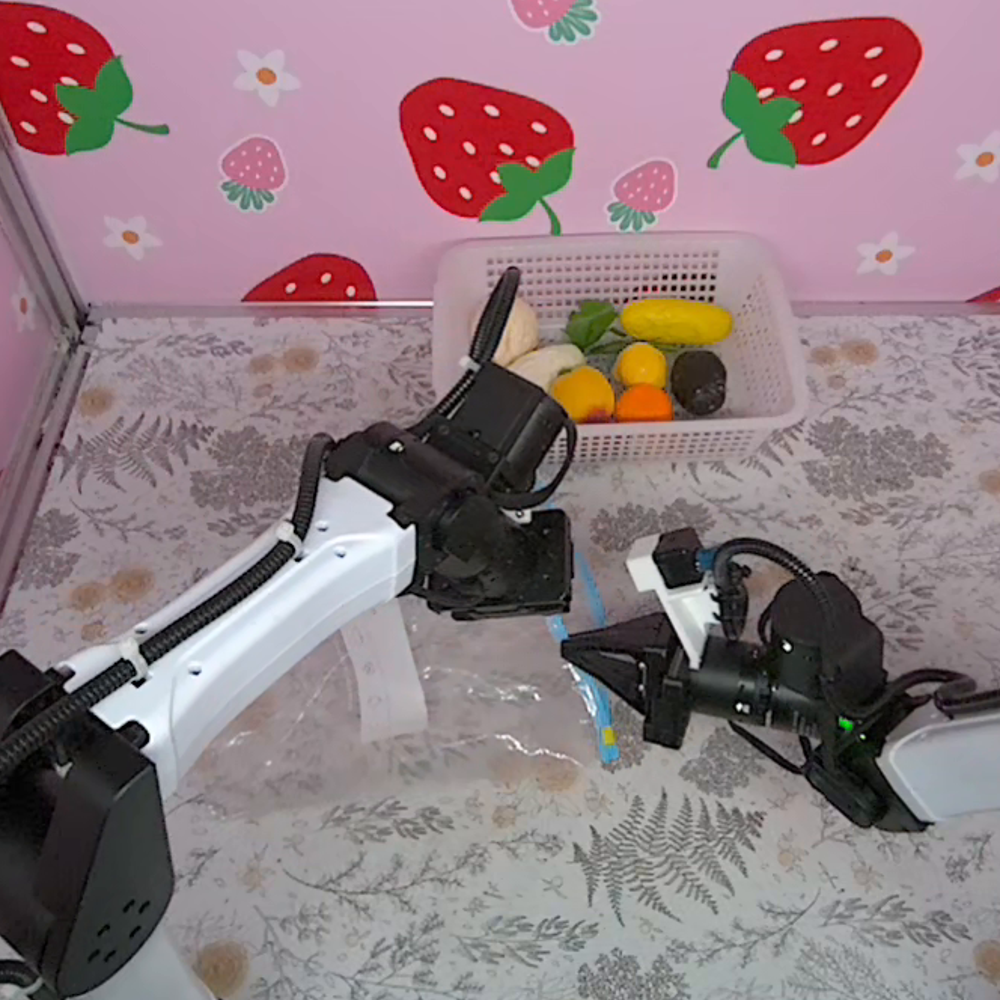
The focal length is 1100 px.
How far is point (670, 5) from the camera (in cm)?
100.3
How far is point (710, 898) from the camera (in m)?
0.85
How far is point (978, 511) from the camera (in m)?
1.07
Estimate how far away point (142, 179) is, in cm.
113.0
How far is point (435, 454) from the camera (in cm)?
61.0
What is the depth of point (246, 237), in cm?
119.5
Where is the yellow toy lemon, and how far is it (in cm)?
(640, 366), 113.6 cm
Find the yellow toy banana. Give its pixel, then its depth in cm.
(663, 321), 116.8 cm
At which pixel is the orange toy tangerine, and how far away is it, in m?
(640, 401), 1.108 m
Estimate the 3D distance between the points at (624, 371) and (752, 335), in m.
0.14
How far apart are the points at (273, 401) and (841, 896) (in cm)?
71.5
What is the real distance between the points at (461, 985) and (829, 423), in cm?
64.0
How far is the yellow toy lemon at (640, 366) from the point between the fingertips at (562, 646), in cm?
39.1
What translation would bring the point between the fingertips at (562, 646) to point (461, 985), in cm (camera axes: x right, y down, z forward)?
-7.5, 24.4, -2.1
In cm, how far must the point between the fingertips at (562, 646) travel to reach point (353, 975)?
28.5
